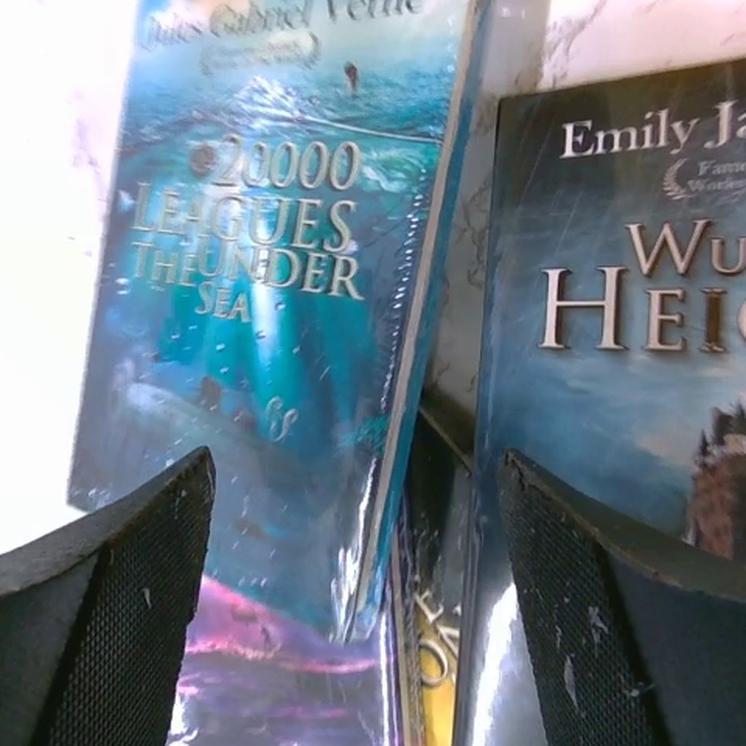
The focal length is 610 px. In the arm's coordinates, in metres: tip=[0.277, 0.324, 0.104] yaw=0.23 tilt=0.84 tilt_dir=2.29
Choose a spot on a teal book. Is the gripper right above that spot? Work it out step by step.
Teal book: at (294, 132)
Spot straight below the gripper: (414, 427)
Offset right in the picture ≈ -0.047 m
Offset up in the picture ≈ 0.092 m
Picture right, in the arm's axes = (cos(yaw), sin(yaw)) = (cos(0.23), sin(0.23)) = (0.974, 0.228)
Picture up, in the arm's axes = (-sin(yaw), cos(yaw)) = (-0.228, 0.974)
Move = offset right × picture right + offset up × picture up = -0.047 × (0.974, 0.228) + 0.092 × (-0.228, 0.974) = (-0.067, 0.079) m
Target = tip + move = (0.277, 0.324) + (-0.067, 0.079) = (0.210, 0.403) m
Length of the move = √((-0.067)² + 0.079²) = 0.104 m
Lined up (within 0.02 m)? 0.104 ≥ 0.02, so no
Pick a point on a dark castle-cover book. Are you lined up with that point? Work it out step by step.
Dark castle-cover book: at (673, 334)
Spot straight below the gripper: (414, 427)
Offset right in the picture ≈ 0.067 m
Offset up in the picture ≈ 0.028 m
Picture right, in the arm's axes = (cos(yaw), sin(yaw)) = (cos(0.23), sin(0.23)) = (0.974, 0.228)
Picture up, in the arm's axes = (-sin(yaw), cos(yaw)) = (-0.228, 0.974)
Move = offset right × picture right + offset up × picture up = 0.067 × (0.974, 0.228) + 0.028 × (-0.228, 0.974) = (0.059, 0.043) m
Target = tip + move = (0.277, 0.324) + (0.059, 0.043) = (0.336, 0.367) m
Length of the move = √(0.059² + 0.043²) = 0.073 m
Lined up (within 0.02 m)? 0.073 ≥ 0.02, so no
